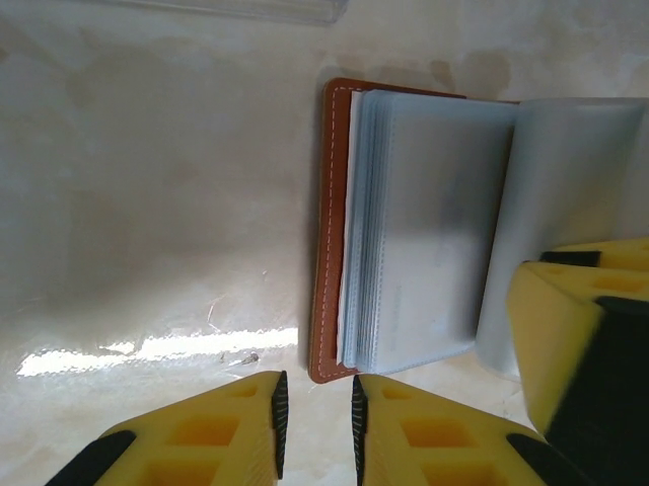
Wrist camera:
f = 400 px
The leather cover near x=326, y=370: nearer than 0.02 metres to the end effector's fingertips? Return a boolean. false
